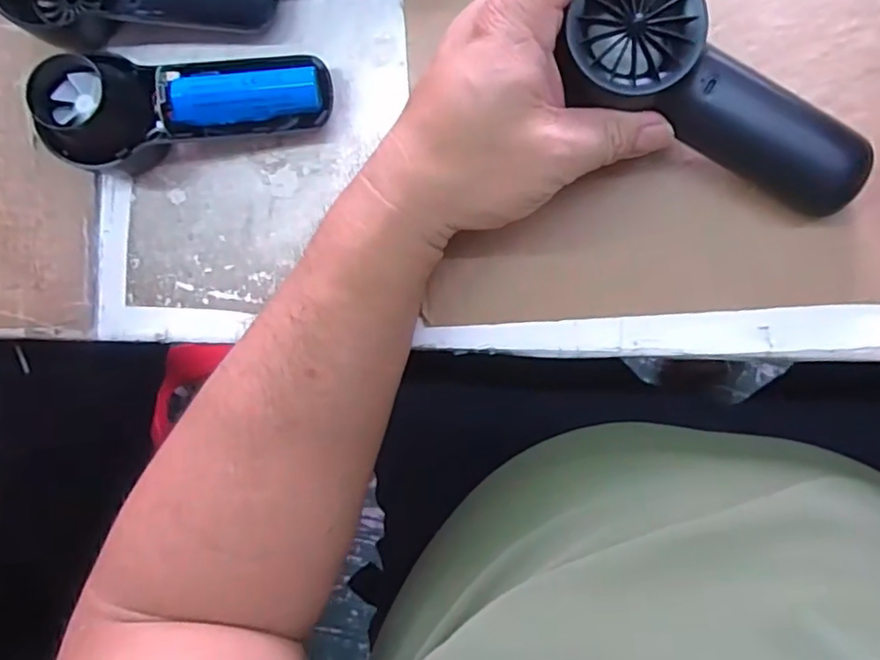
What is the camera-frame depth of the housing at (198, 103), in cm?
31.4
